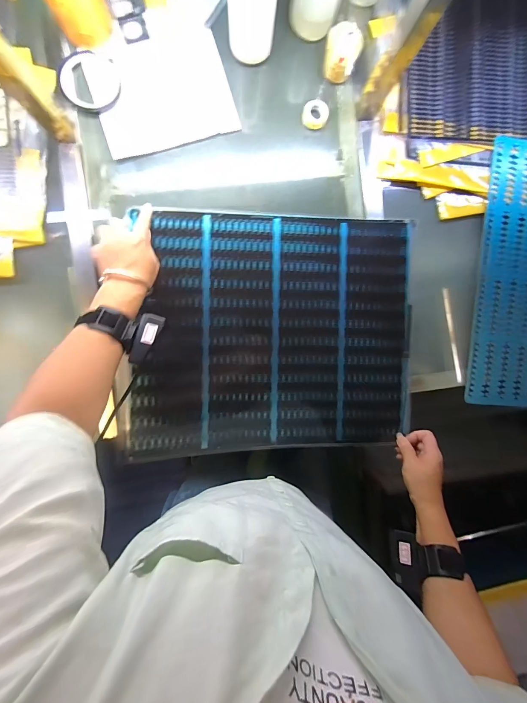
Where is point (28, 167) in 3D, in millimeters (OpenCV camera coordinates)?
(-370, -292, 452)

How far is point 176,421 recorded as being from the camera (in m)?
0.497

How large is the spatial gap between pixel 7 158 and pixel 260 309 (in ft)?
1.499

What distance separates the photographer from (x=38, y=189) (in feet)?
1.499

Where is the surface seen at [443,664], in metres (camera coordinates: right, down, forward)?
(0.130, 0.224, 0.225)

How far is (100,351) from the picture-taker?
360 millimetres

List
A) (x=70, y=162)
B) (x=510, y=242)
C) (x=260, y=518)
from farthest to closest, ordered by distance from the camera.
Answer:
1. (x=510, y=242)
2. (x=70, y=162)
3. (x=260, y=518)

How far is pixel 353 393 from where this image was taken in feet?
1.760

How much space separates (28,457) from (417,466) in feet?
1.729

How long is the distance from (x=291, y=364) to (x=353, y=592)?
1.053 feet

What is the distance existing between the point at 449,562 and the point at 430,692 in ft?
0.883

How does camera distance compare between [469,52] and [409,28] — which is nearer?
[409,28]

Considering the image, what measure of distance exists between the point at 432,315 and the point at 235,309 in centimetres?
41.2

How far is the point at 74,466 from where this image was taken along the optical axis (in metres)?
0.266

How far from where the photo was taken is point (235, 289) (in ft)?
1.649

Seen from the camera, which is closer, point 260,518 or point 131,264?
point 260,518

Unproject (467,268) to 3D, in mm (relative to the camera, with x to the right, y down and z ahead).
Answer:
(386, -159, 543)

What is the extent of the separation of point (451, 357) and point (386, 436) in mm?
206

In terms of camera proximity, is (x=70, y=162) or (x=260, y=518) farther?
(x=70, y=162)

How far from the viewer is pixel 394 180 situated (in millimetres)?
498

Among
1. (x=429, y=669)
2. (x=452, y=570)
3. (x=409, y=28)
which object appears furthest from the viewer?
(x=452, y=570)

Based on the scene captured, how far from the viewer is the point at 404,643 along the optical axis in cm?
22.6

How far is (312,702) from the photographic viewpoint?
0.611 ft
